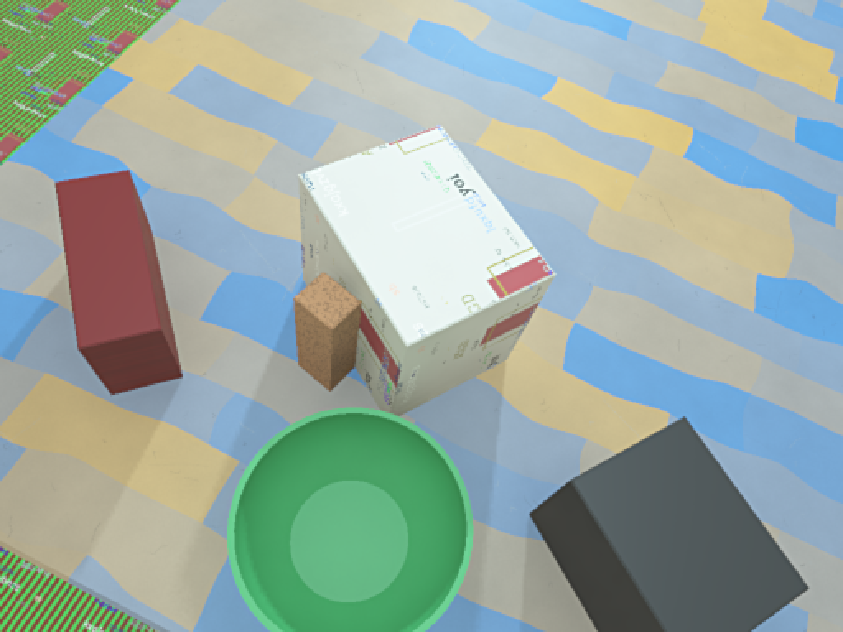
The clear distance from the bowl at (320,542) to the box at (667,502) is 4 centimeters.
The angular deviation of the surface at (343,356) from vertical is 0°.
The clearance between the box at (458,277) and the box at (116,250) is 7 centimeters.
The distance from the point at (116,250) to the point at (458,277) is 16 centimeters.
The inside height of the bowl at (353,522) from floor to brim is 4 centimeters.
